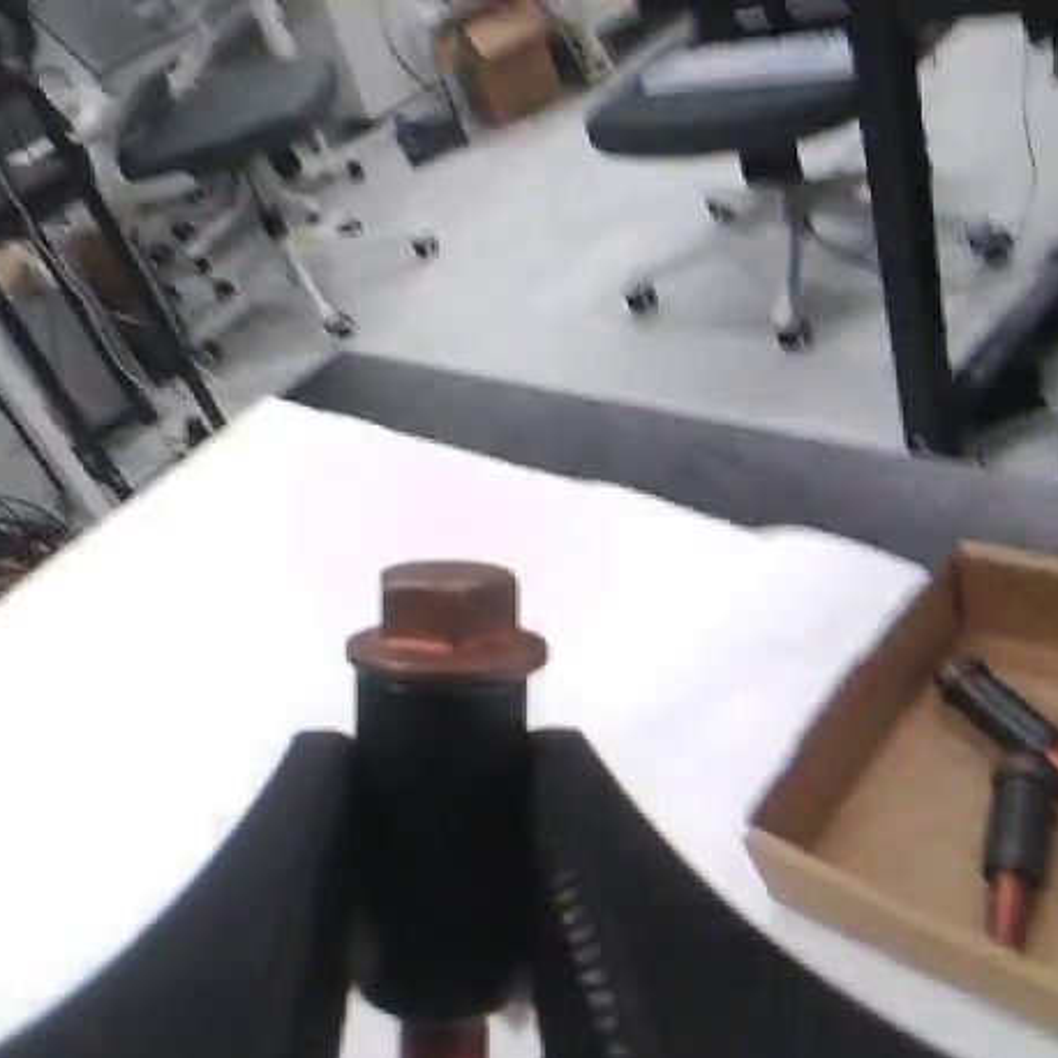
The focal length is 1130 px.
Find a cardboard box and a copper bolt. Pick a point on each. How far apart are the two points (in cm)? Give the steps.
Cardboard box: pixel (493, 47), depth ≈ 359.8 cm
Copper bolt: pixel (451, 624), depth ≈ 10.8 cm
Offset across the image ≈ 146.7 cm
Depth offset = 359.8 - 10.8 = 349.0 cm
Distance = √(offset across the image² + depth offset²) = √(146.7² + 349.0²) = 378.6 cm
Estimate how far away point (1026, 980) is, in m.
0.373
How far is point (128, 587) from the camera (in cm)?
82.6
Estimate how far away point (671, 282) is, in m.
2.799
